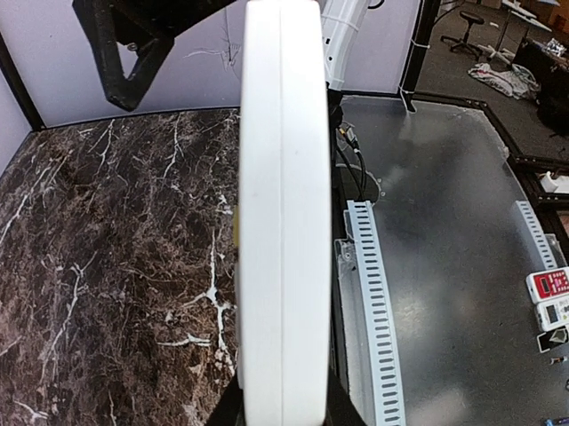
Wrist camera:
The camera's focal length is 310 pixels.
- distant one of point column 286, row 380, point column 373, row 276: Point column 373, row 276
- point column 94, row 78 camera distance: 0.622 m
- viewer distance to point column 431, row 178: 0.513 m
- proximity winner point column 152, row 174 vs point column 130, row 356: Point column 130, row 356
